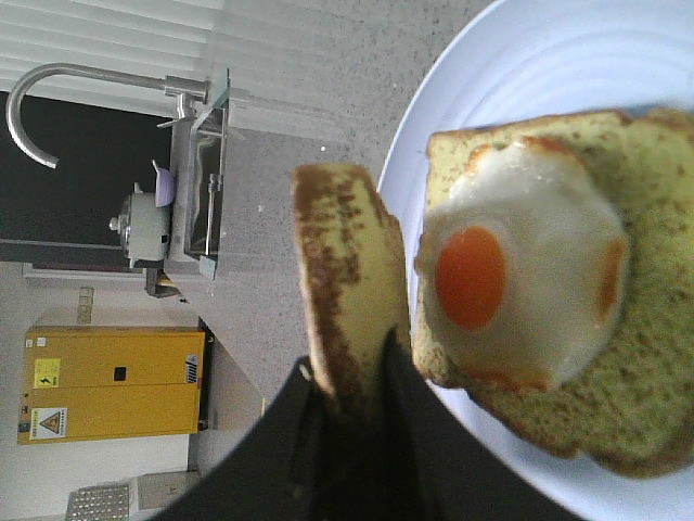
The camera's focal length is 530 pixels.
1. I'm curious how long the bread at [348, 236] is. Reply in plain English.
Judging from the image, the bread at [348, 236] is about 2.1 inches long.
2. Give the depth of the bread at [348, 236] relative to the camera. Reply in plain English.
The depth of the bread at [348, 236] is 4.0 inches.
